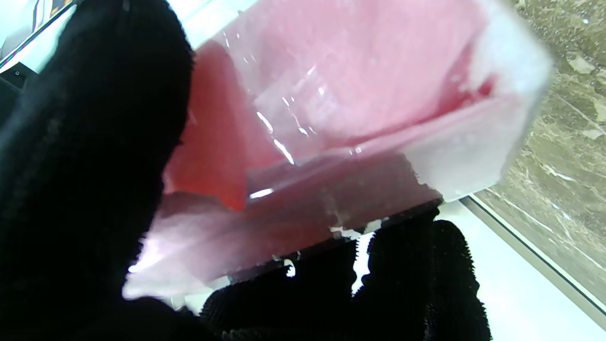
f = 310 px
How much more remote from the camera is the surface at [586, 253] than the surface at [555, 149]? In m, please. About 0.071 metres further away.
checking depth order, the surface at [589, 188] or the surface at [597, 288] nearer the camera? Should be the surface at [589, 188].
What's the distance from my viewpoint to the surface at [552, 319]? In m, please. Depth: 0.463 metres.
camera to the surface at [575, 189] distance pls
In m, please. The surface at [575, 189] sits about 0.284 metres away.
Compute the depth of the surface at [524, 166] in camera coordinates. In m, please. About 0.327 metres.
Could you work out the distance between the surface at [575, 189] and the surface at [586, 253]? In m, please. Just about 0.113 metres.
I'm wondering how far the surface at [597, 288] is from the surface at [555, 149]. In m, please. I'd say 0.228 metres.
Give an estimate of the distance between the surface at [524, 166] and the surface at [552, 319]. In m, please. Close to 0.294 metres.
